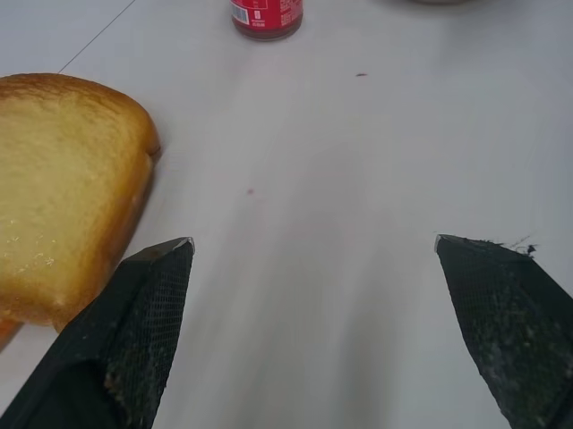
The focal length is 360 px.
What depth does the camera see point (321, 267) at? -> approx. 185 millimetres
Can you tell how far point (53, 139) is from the camera? -> approx. 189 millimetres
Range to point (375, 20)? -> approx. 277 millimetres
